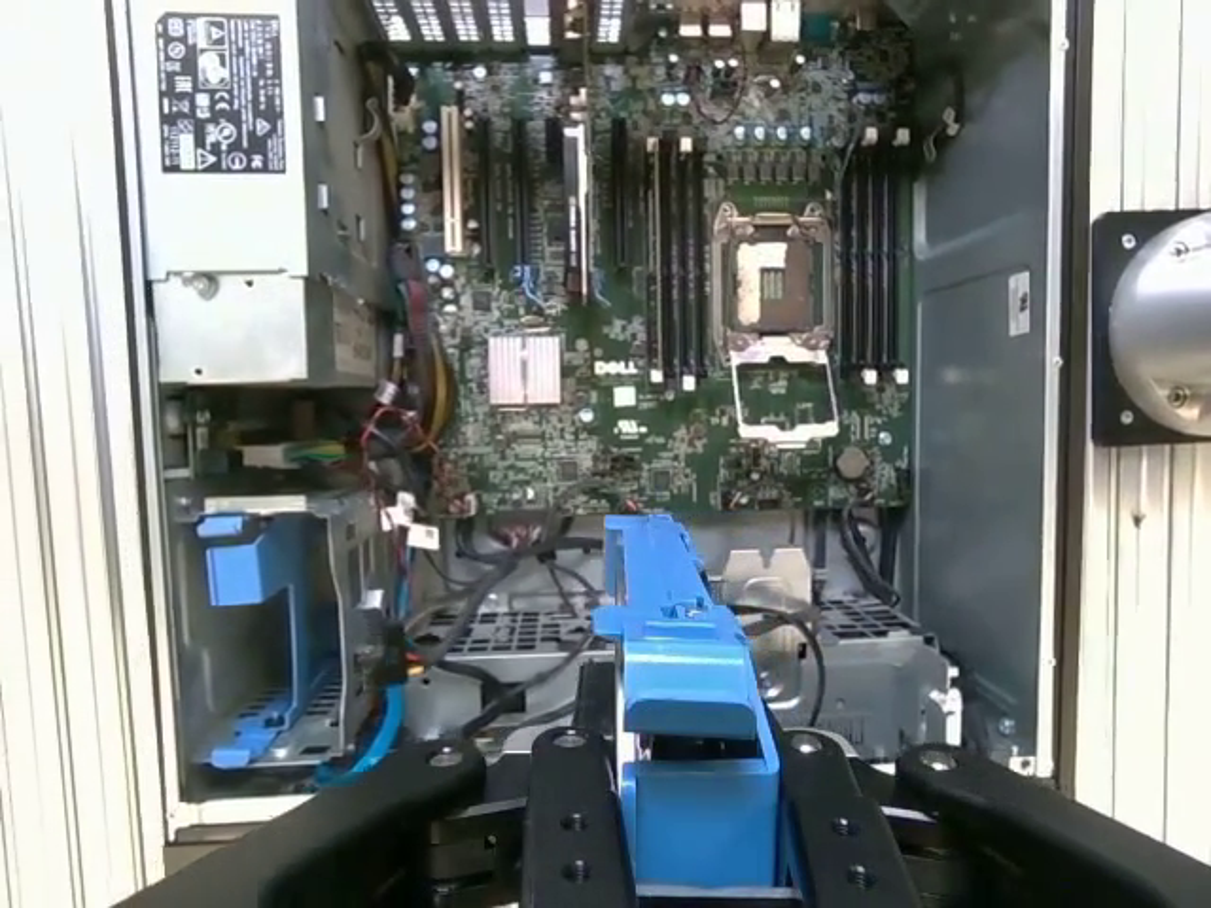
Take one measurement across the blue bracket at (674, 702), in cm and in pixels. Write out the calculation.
Physical size ≈ 1.9 cm
Edge pixels: (620, 711), (757, 691)
Size in the image = sqrt((757 - 620)^2 + (711 - 691)^2) = 138 px
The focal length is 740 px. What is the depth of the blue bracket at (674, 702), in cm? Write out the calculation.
Distance from the camera = focal length * physical size / size in the image = 740 * 1.9 / 138 = 10.2 cm
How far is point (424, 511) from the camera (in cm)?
41.3
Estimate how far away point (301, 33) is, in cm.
30.8
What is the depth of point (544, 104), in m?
0.452
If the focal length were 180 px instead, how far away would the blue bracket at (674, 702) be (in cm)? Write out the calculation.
Distance from the camera = focal length * physical size / size in the image = 180 * 1.9 / 138 = 2.5 cm
